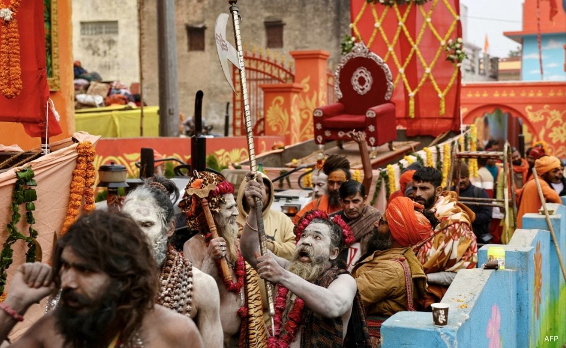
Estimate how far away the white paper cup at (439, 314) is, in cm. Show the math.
Opposite edges: (440, 302), (440, 326)
Real size ≈ 10.2 cm
Size in pixels = 326 - 302 = 24 px
Focal length ≈ 860 px
Depth = focal length · real size / size in pixels = 860 · 10.2 / 24 = 365.5 cm
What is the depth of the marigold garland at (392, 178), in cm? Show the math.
Opposite edges: (390, 164), (393, 192)
Real size ≈ 32.3 cm
Size in pixels = √((393 - 390)² + (192 - 164)²) = 28 px
Depth = focal length · real size / size in pixels = 860 · 32.3 / 28 = 992.1 cm
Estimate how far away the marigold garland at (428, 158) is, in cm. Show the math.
Opposite edges: (427, 147), (430, 166)
Real size ≈ 27.3 cm
Size in pixels = √((430 - 427)² + (166 - 147)²) = 19 px
Depth = focal length · real size / size in pixels = 860 · 27.3 / 19 = 1235.7 cm
